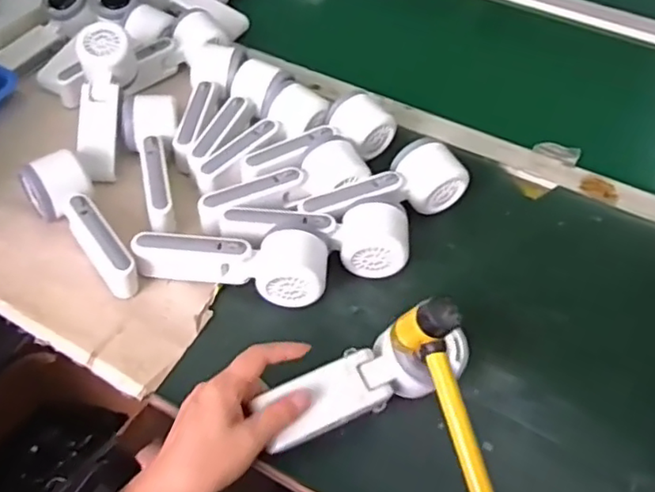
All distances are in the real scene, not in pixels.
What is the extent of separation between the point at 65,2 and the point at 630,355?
27.79 inches

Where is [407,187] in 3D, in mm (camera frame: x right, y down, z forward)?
(74, -56, 604)

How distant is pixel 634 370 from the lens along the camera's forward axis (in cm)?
53.5

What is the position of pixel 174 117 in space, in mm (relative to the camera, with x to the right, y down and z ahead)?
(-159, -132, 618)

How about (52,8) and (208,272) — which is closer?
(208,272)

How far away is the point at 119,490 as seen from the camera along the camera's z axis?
387 millimetres

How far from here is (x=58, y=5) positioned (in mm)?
715

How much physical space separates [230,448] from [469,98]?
0.73 metres

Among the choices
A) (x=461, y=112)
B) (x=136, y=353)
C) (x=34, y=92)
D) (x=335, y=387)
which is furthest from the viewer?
(x=461, y=112)

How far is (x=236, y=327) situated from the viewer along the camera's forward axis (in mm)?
523

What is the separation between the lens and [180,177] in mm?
621

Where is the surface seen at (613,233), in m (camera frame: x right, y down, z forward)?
(0.276, -0.012, 0.650)

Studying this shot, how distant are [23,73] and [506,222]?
21.97 inches

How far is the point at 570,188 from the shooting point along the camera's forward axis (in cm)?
67.5

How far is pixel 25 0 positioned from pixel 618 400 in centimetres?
80.9

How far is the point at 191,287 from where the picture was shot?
0.53 m

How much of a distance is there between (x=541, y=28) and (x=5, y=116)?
744 millimetres

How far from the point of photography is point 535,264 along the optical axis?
0.60 metres

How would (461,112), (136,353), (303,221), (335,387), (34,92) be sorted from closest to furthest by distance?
(335,387)
(136,353)
(303,221)
(34,92)
(461,112)

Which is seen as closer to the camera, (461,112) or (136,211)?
(136,211)

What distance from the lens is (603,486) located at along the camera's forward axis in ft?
1.57

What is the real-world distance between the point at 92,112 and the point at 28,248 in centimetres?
15.6

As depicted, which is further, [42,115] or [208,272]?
[42,115]
